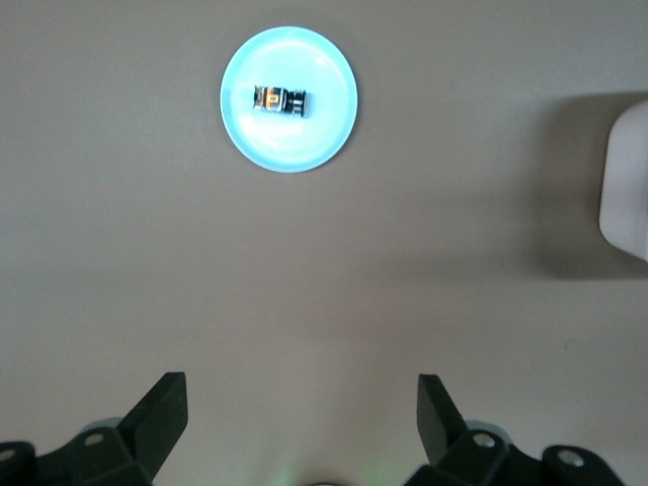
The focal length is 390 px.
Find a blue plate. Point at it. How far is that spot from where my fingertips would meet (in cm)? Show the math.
Where the fingertips would meet: at (302, 395), depth ≈ 16.4 cm
Blue plate: at (291, 58), depth ≈ 52.1 cm
Forward = object depth − fingertip depth = 52.1 − 16.4 = 35.7 cm
Right of the fingertips ≈ -3.8 cm
Down from the fingertips ≈ -31.5 cm
Distance = √(forward² + right² + down²) = √(35.7² + (-3.8)² + (-31.5)²) = 47.8 cm
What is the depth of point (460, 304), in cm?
59.2
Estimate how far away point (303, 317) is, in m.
0.611
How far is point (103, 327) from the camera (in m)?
0.635
